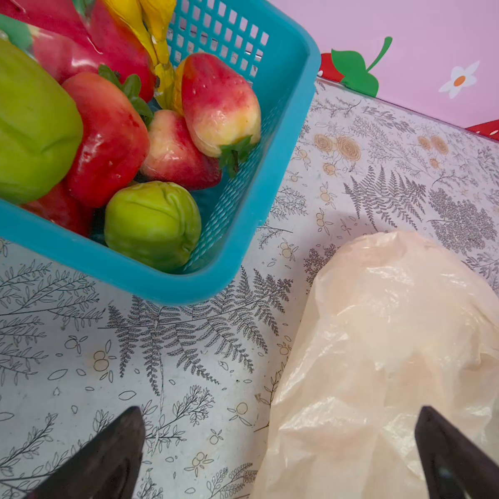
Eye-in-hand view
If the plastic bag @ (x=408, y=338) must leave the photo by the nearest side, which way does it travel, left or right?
right

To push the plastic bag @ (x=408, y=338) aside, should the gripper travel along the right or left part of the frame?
right

